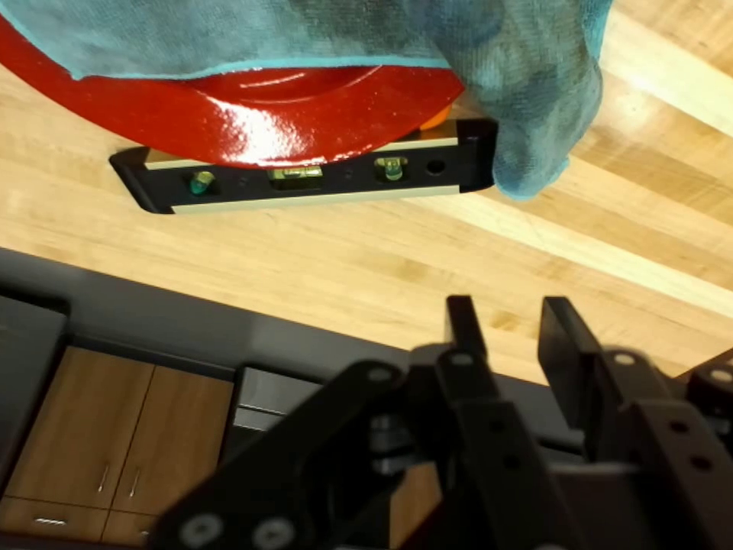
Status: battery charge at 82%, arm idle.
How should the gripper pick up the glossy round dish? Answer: Move the cloth off it first, then grip it gently by the rim so it doesn't slip or chip.
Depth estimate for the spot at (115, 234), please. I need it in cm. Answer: 40.3 cm
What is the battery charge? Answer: 82%
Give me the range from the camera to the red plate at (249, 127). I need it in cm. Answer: 29.8 cm
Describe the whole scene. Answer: A wooden tabletop holds a shiny red plate with a blue-grey cloth draped over it, and a black spirit level lies partly under the plate. Dark gripper fingers reach in from the bottom, and wooden cabinets with metal handles are visible beyond the table edge.
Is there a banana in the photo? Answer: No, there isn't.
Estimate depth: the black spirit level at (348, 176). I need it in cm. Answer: 32.9 cm
